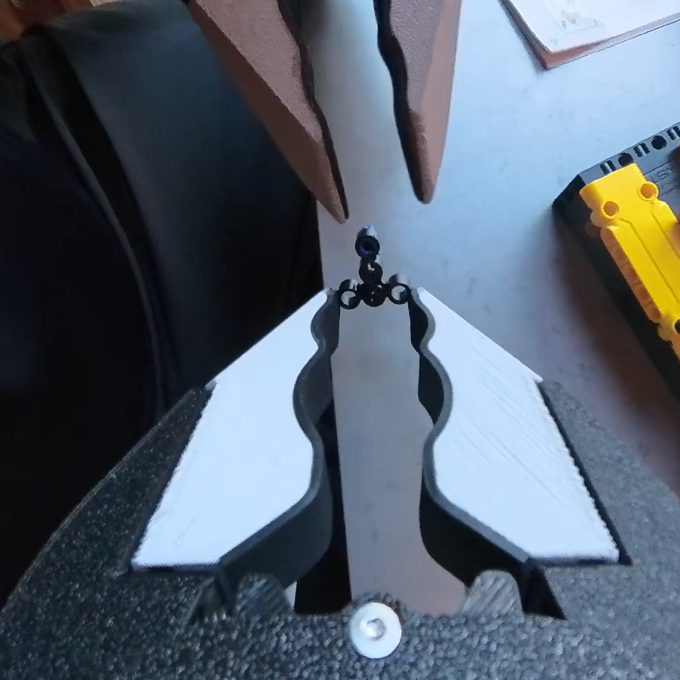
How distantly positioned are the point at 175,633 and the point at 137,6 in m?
0.367

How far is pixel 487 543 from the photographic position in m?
0.064

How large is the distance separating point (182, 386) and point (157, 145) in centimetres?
14.0

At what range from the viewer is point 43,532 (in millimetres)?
180

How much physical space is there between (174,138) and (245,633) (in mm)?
281

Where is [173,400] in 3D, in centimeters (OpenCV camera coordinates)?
(-8.8, 3.3, 25.2)

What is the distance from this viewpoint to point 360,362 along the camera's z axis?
0.173m

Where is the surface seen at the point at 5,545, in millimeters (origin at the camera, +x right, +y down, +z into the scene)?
(-114, 71, 167)

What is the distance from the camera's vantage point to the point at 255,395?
0.309 ft

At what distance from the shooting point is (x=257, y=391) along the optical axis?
3.74 inches

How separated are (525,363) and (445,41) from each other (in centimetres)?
11.5

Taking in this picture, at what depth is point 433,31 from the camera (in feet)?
0.365

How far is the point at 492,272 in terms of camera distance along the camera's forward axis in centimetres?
18.2

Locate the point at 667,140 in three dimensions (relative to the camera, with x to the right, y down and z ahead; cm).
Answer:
(12.9, -7.8, 16.7)

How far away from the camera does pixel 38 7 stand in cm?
83.6

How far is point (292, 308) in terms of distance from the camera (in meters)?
0.283
